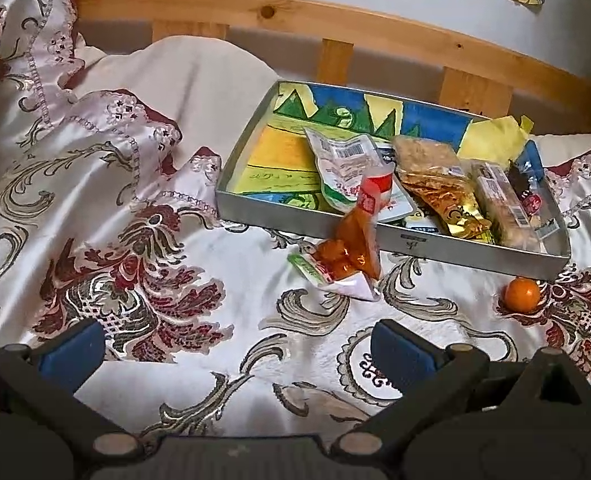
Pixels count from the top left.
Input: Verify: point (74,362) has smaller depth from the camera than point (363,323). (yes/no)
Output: Yes
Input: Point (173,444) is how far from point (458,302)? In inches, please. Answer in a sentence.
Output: The distance separating point (458,302) and point (173,444) is roughly 13 inches.
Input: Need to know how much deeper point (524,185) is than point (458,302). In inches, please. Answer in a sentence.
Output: From the camera, point (524,185) is more distant than point (458,302) by 4 inches.
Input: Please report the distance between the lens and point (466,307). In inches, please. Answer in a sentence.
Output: From the lens, point (466,307) is about 13 inches away.
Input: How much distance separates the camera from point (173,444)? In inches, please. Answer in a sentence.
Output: The distance between the lens and point (173,444) is 2 inches.
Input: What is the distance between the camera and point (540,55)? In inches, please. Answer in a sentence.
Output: Seen from the camera, point (540,55) lies at a depth of 23 inches.
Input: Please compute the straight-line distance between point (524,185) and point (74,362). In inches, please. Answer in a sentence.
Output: The real-world distance between point (524,185) and point (74,362) is approximately 19 inches.
